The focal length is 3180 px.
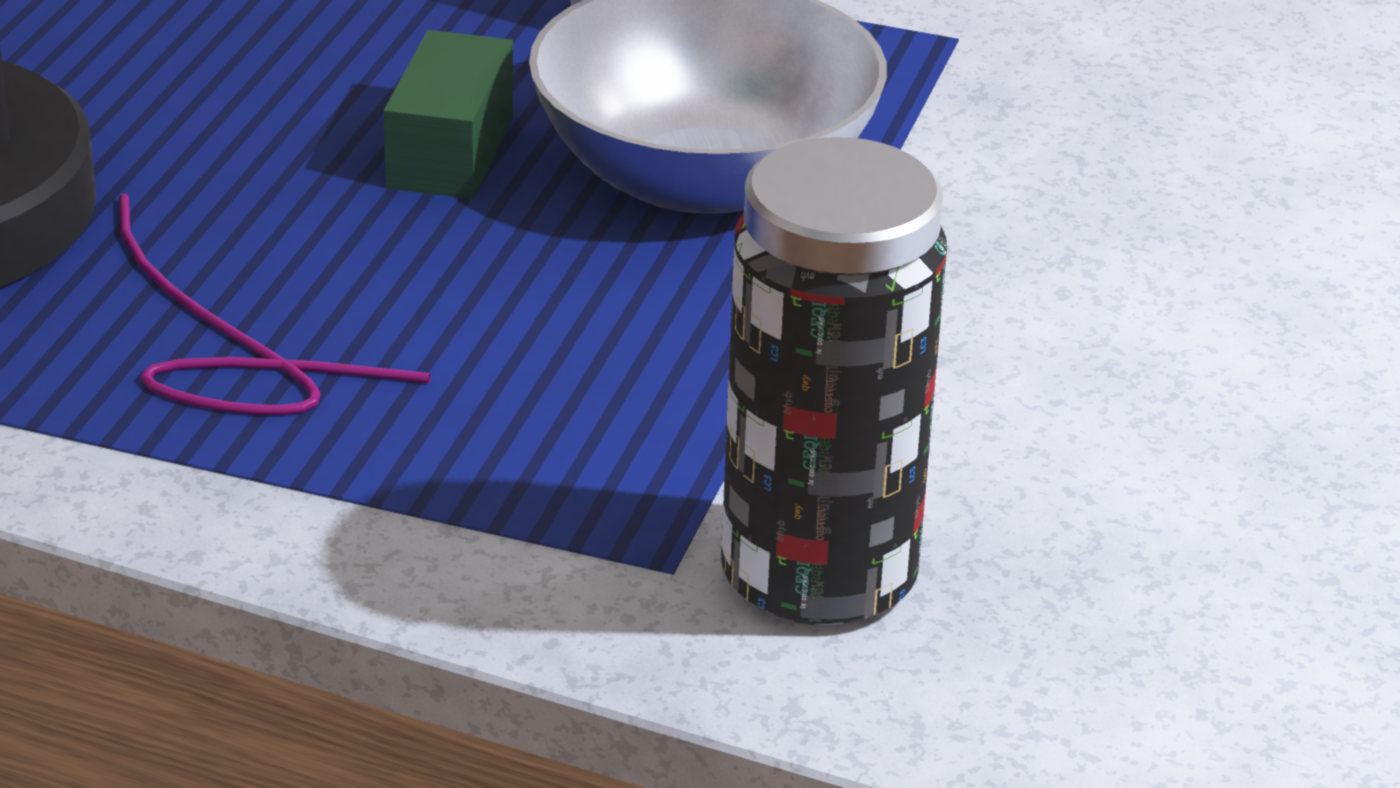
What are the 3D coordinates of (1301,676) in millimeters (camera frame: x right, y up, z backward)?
(196, -92, -1035)

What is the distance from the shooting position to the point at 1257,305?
3.985 ft

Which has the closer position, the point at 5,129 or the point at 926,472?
the point at 926,472

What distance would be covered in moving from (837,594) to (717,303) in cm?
19.9

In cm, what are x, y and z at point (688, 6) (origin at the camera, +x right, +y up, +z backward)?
(-0.5, 16.0, -131.0)

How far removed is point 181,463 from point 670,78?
304mm

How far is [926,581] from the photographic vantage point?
107.0cm

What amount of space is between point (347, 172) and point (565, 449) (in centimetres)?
20.7

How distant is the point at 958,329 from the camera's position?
1195 mm

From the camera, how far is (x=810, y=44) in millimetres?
1299

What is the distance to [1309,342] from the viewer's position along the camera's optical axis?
1.20m

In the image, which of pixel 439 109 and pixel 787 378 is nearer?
pixel 787 378

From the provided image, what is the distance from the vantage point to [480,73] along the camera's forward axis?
1.27 metres

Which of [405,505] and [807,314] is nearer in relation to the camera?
[807,314]

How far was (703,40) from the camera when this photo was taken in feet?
4.31

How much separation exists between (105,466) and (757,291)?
265 mm

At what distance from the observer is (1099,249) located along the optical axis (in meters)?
1.24
